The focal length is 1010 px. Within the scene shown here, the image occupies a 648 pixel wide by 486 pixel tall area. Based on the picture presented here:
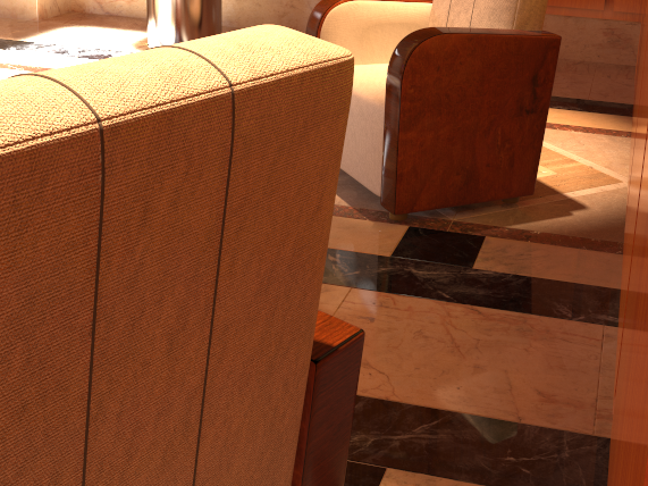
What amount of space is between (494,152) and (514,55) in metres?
0.32

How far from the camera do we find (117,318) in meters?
0.86

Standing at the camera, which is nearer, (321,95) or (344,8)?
(321,95)

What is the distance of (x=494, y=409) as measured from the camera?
216 centimetres

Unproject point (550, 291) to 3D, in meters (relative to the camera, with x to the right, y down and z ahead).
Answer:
(0.61, 0.13, 2.69)

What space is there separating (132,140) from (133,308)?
0.51 ft

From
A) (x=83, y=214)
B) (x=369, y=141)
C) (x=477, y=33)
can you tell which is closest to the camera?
(x=83, y=214)

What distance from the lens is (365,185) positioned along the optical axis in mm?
3226

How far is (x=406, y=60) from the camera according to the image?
2.88 metres

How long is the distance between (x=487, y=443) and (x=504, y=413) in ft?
0.39

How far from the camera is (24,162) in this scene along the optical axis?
71 centimetres

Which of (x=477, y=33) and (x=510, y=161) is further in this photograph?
(x=510, y=161)

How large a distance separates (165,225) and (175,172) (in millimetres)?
47

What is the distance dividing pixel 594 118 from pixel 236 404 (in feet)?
11.5

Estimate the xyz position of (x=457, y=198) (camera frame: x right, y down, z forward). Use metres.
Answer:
(0.42, -0.14, 3.13)

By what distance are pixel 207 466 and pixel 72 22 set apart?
5.23 metres

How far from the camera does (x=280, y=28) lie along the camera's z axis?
1.01m

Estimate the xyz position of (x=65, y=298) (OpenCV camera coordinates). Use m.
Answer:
(-0.20, 0.04, 0.80)

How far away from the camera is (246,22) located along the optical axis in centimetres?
588

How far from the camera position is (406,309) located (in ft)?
8.45

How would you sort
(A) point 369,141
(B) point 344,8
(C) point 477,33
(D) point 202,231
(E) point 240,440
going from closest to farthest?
(D) point 202,231 → (E) point 240,440 → (C) point 477,33 → (A) point 369,141 → (B) point 344,8

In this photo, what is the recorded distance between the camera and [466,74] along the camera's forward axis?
2974mm

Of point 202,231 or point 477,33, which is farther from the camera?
point 477,33
